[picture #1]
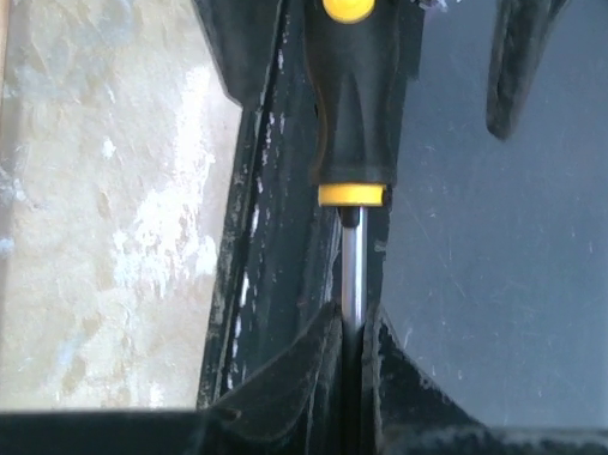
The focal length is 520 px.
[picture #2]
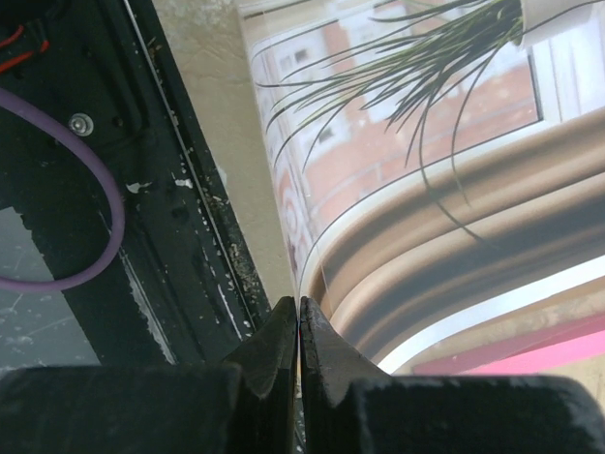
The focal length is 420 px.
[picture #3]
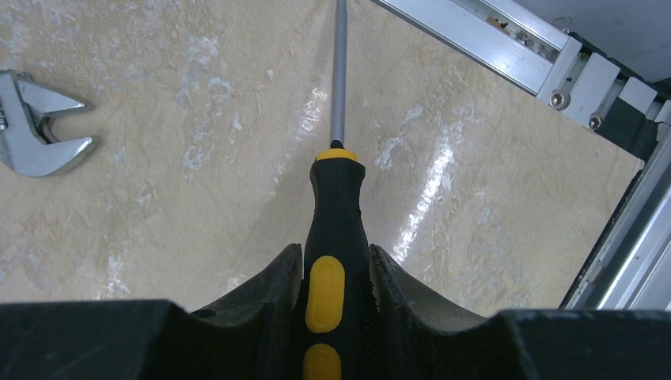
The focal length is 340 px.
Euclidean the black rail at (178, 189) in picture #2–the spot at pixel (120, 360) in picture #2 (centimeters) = 13.4
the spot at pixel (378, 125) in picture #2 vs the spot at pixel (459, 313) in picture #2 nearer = spot at pixel (378, 125) in picture #2
